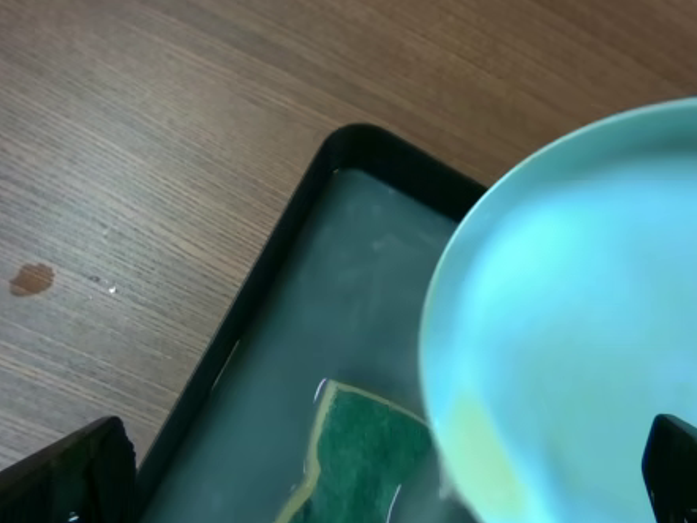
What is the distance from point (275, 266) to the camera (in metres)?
0.270

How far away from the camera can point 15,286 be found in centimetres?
26.1

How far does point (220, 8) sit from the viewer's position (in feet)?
1.024

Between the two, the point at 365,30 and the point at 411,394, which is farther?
the point at 365,30

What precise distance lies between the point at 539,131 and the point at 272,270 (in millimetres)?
198

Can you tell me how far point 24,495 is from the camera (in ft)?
0.237

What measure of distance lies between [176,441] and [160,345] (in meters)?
0.049

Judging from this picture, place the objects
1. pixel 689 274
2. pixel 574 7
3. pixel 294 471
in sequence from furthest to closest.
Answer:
1. pixel 574 7
2. pixel 294 471
3. pixel 689 274

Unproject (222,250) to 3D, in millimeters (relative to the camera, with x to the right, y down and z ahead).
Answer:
(-67, -6, 281)

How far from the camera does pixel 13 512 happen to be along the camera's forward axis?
0.071 m

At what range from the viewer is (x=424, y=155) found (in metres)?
0.266

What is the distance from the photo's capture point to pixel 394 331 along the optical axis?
0.283 metres

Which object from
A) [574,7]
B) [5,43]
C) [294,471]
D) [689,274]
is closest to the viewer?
[689,274]

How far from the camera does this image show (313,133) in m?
0.304

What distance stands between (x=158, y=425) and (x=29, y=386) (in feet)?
0.203

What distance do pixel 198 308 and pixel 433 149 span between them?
16.6 cm

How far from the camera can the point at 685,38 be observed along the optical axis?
0.370 metres

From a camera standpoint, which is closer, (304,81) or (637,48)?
(304,81)

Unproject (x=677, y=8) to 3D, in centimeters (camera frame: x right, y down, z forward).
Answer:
(25.5, -19.6, 37.5)

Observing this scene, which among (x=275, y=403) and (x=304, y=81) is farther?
(x=304, y=81)

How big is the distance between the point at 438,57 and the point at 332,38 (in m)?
0.069

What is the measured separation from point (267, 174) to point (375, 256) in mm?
76

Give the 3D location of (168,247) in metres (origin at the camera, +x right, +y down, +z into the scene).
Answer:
(-0.094, -0.007, 0.276)
